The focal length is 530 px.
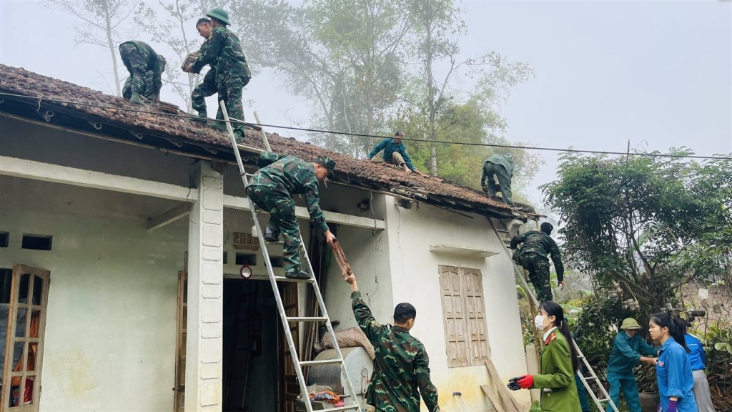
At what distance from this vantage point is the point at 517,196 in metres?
28.1

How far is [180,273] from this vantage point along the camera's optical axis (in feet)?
23.4

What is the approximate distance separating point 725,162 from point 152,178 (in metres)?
9.53

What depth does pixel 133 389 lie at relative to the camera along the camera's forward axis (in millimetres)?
6480

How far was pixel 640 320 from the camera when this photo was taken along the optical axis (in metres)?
9.60

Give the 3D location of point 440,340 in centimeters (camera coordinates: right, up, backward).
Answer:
(110, -197, -781)

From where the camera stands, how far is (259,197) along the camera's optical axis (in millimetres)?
5055

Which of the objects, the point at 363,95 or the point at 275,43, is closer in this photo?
the point at 363,95

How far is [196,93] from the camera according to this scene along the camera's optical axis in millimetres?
7441

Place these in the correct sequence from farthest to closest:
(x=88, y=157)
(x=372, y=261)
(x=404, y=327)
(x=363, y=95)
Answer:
(x=363, y=95) > (x=372, y=261) > (x=88, y=157) > (x=404, y=327)

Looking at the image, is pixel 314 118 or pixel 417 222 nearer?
pixel 417 222

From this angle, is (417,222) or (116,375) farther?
(417,222)

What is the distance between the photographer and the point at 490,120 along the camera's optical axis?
23.6 metres

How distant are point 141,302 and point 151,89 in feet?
11.1

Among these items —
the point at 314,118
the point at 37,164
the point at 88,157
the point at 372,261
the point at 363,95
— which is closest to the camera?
the point at 37,164

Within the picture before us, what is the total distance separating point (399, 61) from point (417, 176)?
57.6 ft

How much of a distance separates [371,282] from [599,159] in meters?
5.24

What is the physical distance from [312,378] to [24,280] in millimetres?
3646

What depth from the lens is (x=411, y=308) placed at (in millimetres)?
4004

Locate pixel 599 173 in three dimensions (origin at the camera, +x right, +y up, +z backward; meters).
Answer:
(4.27, 0.60, -9.71)

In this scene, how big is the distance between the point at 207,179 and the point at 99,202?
1.77m

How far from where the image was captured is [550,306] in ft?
14.0

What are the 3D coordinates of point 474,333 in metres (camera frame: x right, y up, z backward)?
(1.72, -2.03, -8.43)
